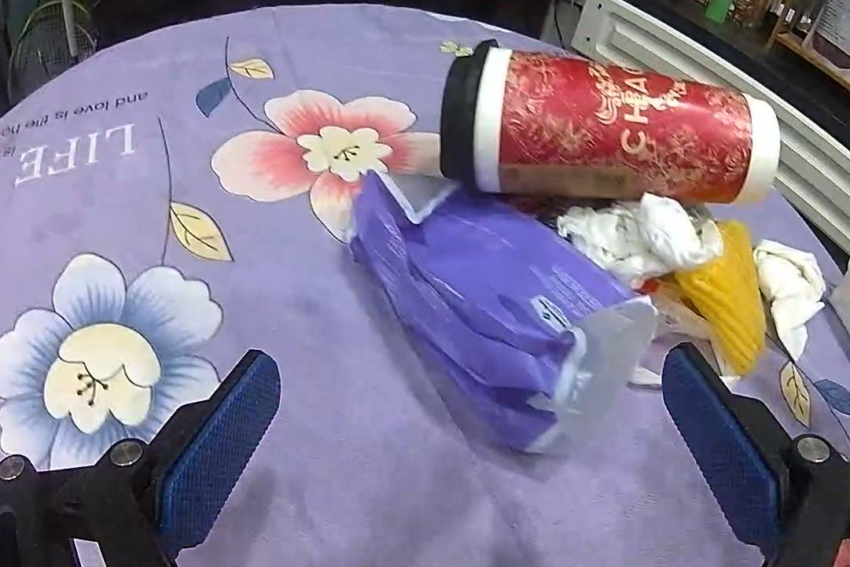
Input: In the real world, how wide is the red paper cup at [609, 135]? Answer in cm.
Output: 7.0 cm.
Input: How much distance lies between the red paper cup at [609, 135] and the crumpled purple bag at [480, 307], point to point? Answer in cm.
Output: 10.5 cm.
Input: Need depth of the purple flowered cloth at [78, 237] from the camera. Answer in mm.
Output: 205 mm.
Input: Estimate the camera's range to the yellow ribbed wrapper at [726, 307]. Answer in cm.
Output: 22.2 cm.
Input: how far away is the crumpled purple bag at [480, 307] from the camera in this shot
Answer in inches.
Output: 7.1 in.
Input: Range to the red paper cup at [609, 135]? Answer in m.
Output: 0.224 m.
